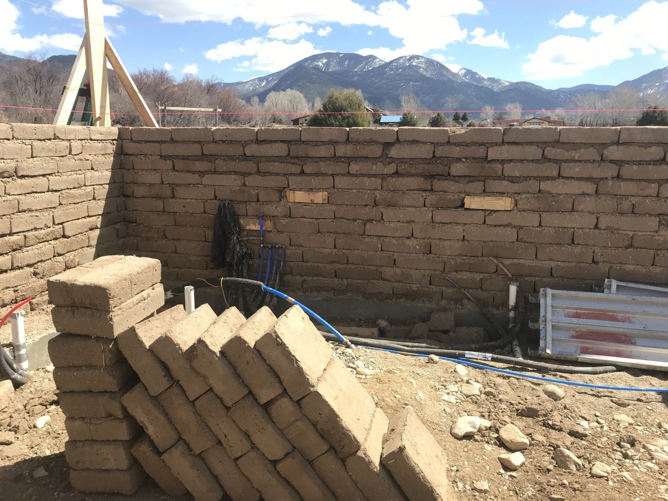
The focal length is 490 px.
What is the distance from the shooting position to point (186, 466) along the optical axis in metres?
3.19

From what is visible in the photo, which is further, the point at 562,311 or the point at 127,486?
the point at 562,311

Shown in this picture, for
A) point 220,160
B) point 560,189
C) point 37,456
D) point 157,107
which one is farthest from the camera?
point 157,107

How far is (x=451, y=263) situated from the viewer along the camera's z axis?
613 cm

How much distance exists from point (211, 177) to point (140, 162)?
111 centimetres

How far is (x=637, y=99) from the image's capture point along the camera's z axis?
2131 inches

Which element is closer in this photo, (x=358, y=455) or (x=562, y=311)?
(x=358, y=455)

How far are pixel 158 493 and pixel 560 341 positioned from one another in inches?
160

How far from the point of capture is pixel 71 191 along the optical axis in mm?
6086

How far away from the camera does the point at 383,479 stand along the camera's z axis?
2.96m

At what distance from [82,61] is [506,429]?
7424mm

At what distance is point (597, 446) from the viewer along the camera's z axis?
143 inches

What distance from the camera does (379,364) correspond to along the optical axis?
4762 mm

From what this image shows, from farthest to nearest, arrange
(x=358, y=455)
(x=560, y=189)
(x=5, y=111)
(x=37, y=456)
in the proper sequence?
1. (x=5, y=111)
2. (x=560, y=189)
3. (x=37, y=456)
4. (x=358, y=455)

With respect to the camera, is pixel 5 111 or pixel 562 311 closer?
pixel 562 311

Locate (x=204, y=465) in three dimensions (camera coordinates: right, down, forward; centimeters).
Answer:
(-85, 141, 324)

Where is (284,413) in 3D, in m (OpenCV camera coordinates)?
(-0.30, 0.98, 2.98)

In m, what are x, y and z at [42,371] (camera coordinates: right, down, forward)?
(-2.94, 1.22, 4.97)

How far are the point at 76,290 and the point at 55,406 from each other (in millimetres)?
2025

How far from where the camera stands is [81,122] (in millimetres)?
8055

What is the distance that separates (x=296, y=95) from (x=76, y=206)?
64.0 meters

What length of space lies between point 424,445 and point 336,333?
2.01m

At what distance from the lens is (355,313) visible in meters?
6.58
